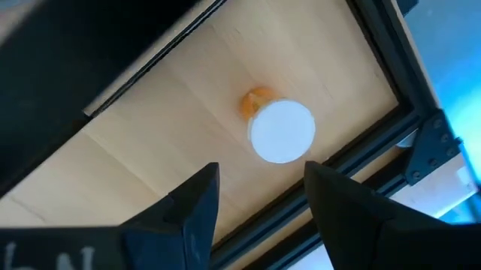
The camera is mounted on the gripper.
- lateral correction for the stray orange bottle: right
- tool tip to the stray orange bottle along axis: 5.1 centimetres
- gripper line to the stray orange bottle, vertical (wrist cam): up by 0.3 centimetres
